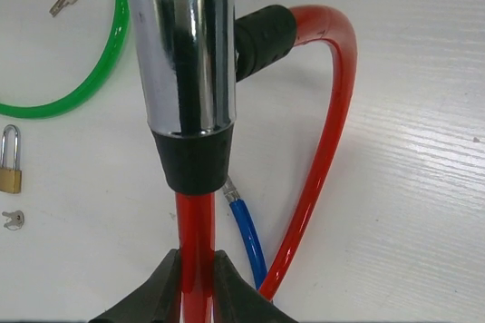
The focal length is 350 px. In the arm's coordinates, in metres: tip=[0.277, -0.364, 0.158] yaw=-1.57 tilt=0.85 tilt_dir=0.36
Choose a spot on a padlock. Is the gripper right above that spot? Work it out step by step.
Padlock: at (8, 177)
Spot straight below the gripper: (267, 219)
Error right in the image ≈ -0.281 m
Error up in the image ≈ 0.034 m
Image right, in the arm's axes = (cos(yaw), sin(yaw)) = (cos(-1.57), sin(-1.57)) = (0.001, -1.000)
Image up, in the arm's axes = (-sin(yaw), cos(yaw)) = (1.000, 0.001)
Move = error right · image right + error up · image up = -0.281 · (0.001, -1.000) + 0.034 · (1.000, 0.001) = (0.034, 0.281) m
Target = tip + move = (0.277, -0.364) + (0.034, 0.281) = (0.311, -0.083) m
Distance to move = √(0.034² + 0.281²) = 0.283 m
Lined up (within 0.02 m)? 0.283 ≥ 0.02, so no
